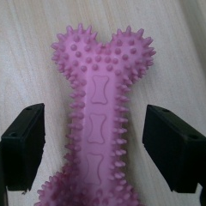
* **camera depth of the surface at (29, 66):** 12.7 cm
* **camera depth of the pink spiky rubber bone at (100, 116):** 10.0 cm
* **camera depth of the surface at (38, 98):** 12.5 cm
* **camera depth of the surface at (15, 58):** 12.7 cm
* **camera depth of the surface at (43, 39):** 13.0 cm
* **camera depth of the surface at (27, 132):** 6.7 cm
